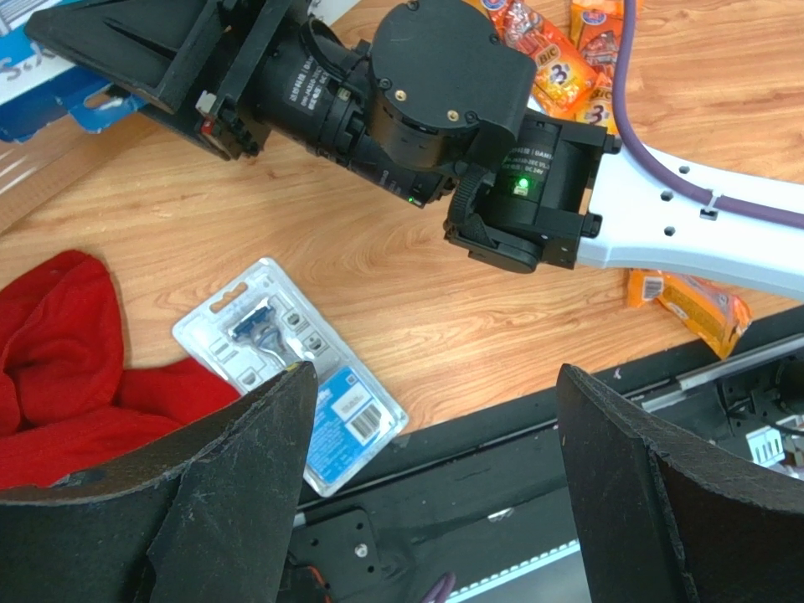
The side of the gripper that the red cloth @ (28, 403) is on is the left.
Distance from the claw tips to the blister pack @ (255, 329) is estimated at 14 inches.
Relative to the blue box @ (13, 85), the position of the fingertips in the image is lower.
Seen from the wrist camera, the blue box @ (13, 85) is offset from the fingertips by 8 inches to the left.
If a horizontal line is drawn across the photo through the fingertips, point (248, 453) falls below it.
